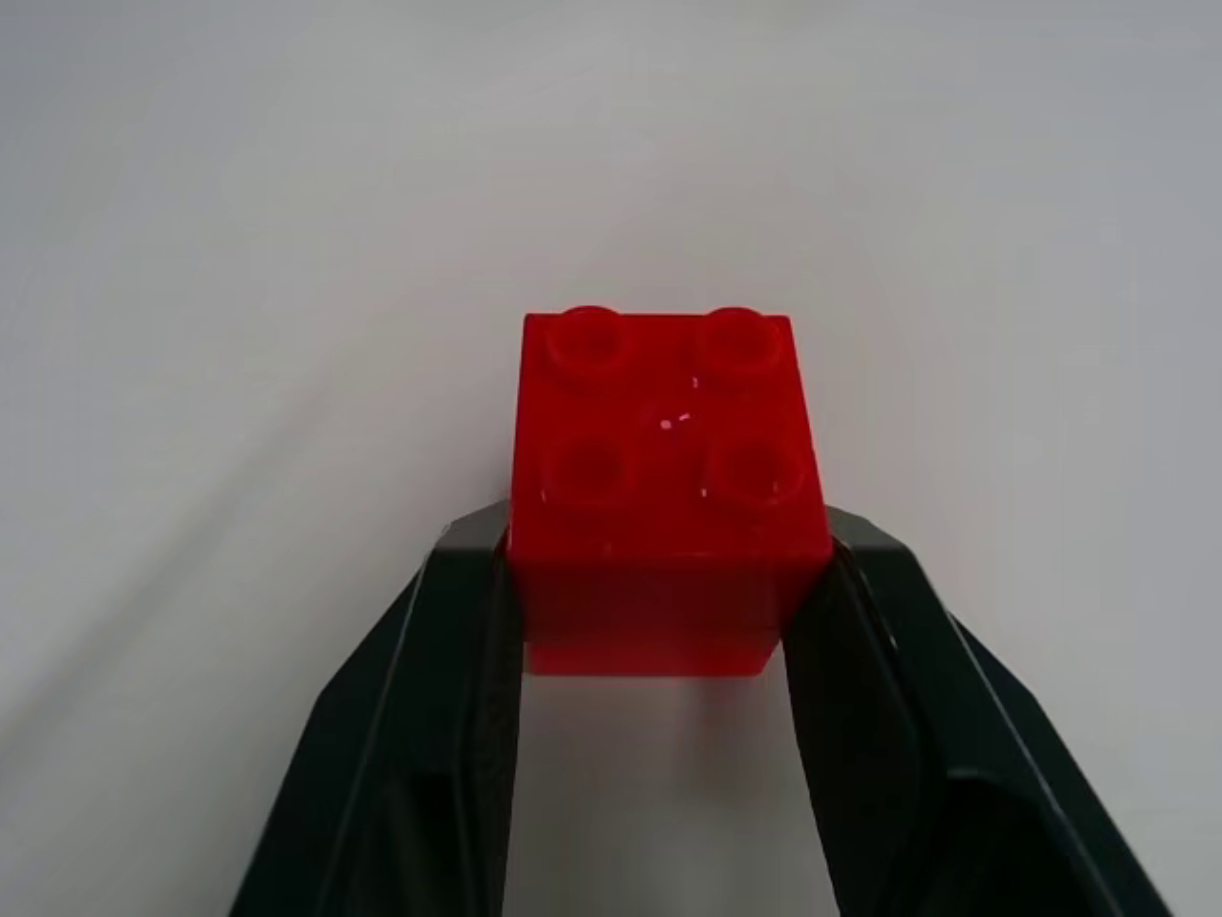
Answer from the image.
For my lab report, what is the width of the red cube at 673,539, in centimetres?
3.1 centimetres.
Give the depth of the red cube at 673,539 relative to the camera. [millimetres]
73 millimetres.
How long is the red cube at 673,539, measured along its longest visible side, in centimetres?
4.3 centimetres.
